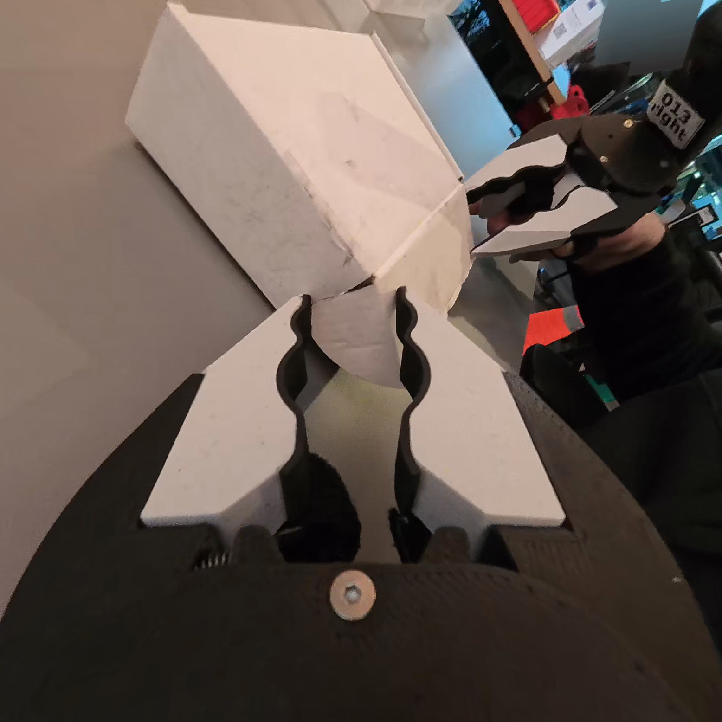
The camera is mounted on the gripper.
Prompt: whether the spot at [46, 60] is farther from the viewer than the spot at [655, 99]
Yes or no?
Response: no

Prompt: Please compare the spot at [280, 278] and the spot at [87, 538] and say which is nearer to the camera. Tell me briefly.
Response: The spot at [87, 538] sits closer.

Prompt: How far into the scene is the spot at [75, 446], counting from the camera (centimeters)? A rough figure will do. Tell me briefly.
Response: Looks like 11 cm.

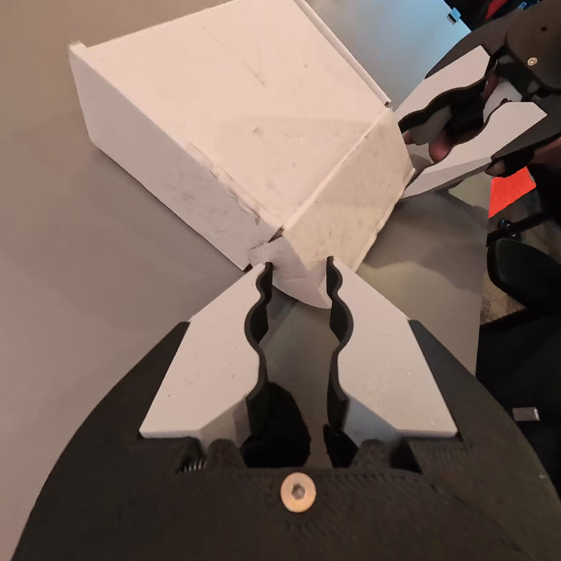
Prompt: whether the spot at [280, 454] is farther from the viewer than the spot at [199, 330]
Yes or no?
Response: yes

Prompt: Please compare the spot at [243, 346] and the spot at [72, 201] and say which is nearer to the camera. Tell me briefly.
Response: The spot at [243, 346] sits closer.

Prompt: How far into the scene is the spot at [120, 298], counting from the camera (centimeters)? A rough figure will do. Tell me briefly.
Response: Looks like 15 cm.

